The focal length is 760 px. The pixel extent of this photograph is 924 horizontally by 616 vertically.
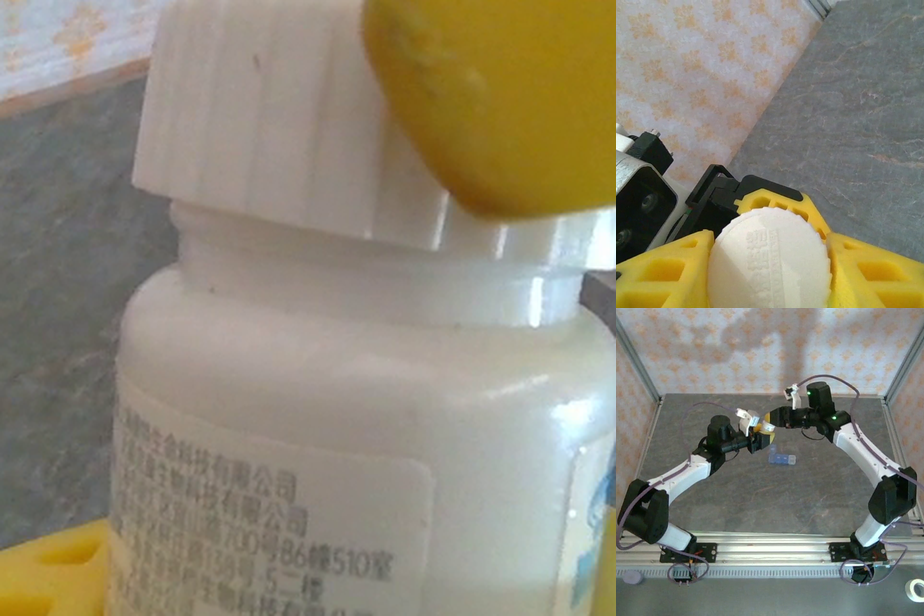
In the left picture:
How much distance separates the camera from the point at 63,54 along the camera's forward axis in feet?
2.06

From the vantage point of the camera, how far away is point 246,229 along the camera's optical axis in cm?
5.6

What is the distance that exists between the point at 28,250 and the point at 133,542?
1.450ft

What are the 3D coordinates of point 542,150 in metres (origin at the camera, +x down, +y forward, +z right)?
(-0.009, 0.042, 0.013)

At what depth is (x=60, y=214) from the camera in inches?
19.89

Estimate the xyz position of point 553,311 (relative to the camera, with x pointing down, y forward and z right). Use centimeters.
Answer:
(0.0, 6.0, 2.0)

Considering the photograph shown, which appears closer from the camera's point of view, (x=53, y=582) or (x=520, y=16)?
(x=520, y=16)

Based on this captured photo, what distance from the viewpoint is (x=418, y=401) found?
0.05 meters

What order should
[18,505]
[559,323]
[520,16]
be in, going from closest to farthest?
[520,16]
[559,323]
[18,505]

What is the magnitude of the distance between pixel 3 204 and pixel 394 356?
495 mm

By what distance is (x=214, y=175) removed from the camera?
5.6 cm

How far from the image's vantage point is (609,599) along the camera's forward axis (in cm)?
6.7

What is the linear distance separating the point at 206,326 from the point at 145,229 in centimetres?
47.4

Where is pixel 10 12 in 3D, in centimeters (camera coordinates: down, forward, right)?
(-22.3, 55.7, -22.4)

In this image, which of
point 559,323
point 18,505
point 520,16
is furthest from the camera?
point 18,505

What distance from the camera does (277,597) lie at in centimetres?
5.6

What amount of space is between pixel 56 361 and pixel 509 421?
391 millimetres

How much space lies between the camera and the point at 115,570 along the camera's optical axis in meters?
0.07

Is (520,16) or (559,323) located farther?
(559,323)

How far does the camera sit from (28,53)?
1.948 ft

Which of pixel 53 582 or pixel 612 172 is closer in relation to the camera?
pixel 612 172

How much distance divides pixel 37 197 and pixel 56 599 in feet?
1.58
